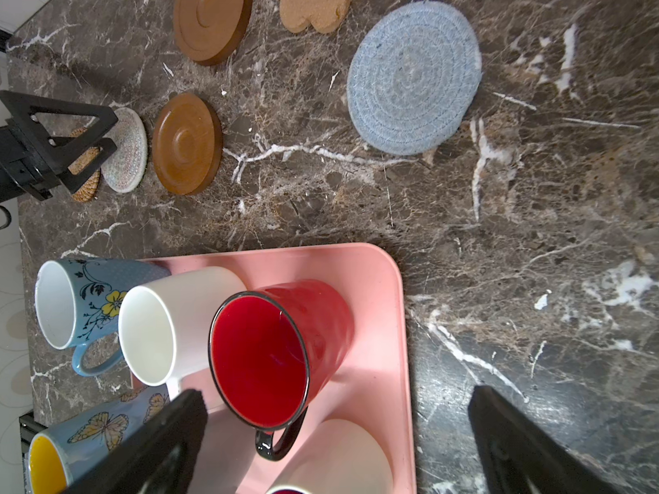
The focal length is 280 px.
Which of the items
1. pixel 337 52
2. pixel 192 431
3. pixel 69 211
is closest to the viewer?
pixel 192 431

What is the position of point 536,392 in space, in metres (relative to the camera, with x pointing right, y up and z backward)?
(0.147, -0.097, -0.192)

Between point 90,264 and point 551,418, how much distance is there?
418mm

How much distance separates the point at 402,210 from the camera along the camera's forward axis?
229 mm

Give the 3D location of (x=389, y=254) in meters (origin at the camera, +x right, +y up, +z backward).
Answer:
(0.052, -0.006, -0.236)

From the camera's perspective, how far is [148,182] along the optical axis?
1.245ft

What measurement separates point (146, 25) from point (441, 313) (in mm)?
482

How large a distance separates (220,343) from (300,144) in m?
0.180

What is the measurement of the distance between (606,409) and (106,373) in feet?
1.973

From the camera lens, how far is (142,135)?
36.8cm

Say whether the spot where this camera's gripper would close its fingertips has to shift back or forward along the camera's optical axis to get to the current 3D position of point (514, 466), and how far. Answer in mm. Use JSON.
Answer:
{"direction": "back", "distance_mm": 23}

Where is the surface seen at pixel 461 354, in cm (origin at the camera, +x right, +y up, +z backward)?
(10.4, -7.8, -21.3)

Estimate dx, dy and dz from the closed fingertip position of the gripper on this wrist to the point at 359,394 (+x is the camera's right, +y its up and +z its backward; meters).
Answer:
(0.025, -0.074, -0.154)

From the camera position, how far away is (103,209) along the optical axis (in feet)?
1.417

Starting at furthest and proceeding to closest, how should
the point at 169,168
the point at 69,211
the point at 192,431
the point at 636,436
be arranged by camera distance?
the point at 69,211 → the point at 169,168 → the point at 636,436 → the point at 192,431

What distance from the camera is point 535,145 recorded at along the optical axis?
0.186 m

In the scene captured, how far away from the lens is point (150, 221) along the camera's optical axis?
1.252 ft

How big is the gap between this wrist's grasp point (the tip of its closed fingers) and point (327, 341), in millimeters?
102

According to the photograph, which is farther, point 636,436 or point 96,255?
point 96,255

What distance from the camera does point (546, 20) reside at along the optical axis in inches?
7.05

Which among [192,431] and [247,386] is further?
[247,386]

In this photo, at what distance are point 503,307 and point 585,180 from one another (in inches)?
3.71

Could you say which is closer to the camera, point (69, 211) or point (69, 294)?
point (69, 294)

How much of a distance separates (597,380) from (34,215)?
822 millimetres

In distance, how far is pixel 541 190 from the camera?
0.186 meters

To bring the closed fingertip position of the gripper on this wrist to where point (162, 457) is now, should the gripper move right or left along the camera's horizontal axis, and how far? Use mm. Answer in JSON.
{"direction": "left", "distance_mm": 46}

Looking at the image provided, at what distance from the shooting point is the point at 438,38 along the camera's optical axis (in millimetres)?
205
